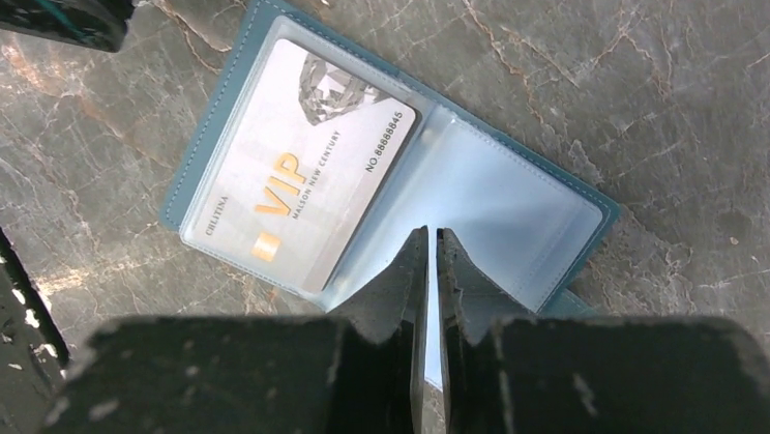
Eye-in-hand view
1. Judged from the camera's view, is the sentence 'the credit card seen at <318, 128> is not on the gripper's left' true or false?
False.
2. If the credit card seen at <318, 128> were moved across to the opposite side of the gripper, which way would it go in the image, right or left?
Right.
